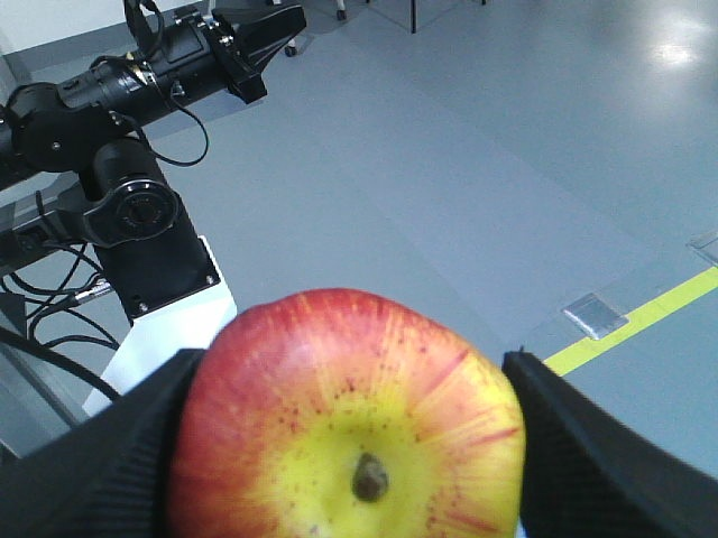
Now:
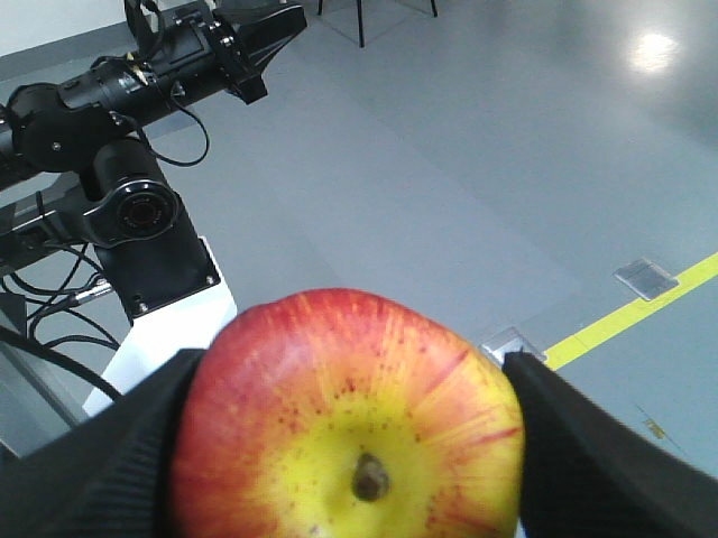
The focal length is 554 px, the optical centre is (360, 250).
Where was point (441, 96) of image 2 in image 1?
[497, 79]
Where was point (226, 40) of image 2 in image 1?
moved
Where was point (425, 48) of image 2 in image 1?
[476, 34]
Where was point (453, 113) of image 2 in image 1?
[511, 95]
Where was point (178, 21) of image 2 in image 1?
moved
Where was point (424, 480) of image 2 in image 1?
moved
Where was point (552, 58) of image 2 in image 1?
[603, 44]
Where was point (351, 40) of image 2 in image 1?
[402, 27]
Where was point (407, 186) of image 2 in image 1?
[473, 163]
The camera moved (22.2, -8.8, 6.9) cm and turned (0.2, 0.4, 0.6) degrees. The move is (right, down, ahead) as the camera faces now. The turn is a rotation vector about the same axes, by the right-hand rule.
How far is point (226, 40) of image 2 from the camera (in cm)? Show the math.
Match in image 1: it moved, so can't triangulate
Depth ≈ 44.1 cm
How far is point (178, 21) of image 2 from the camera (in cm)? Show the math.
Match in image 1: it moved, so can't triangulate
Depth ≈ 44.3 cm
